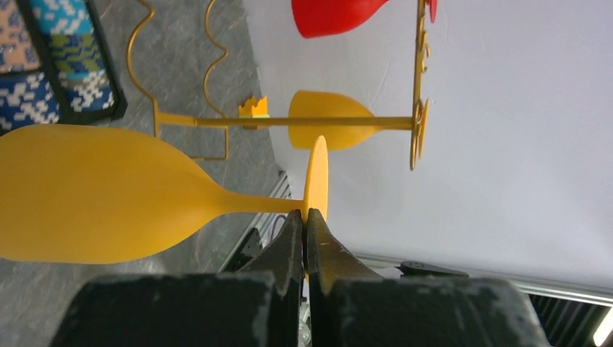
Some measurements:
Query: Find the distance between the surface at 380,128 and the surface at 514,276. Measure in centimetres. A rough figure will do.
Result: Close to 71 centimetres.
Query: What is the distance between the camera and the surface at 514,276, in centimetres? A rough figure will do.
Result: It's 82 centimetres away.
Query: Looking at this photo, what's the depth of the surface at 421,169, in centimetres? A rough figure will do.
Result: About 74 centimetres.
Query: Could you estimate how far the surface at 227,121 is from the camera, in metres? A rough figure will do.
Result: The depth is 0.41 metres.
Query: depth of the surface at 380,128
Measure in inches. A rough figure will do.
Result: About 15 inches.
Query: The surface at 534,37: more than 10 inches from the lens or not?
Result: Yes
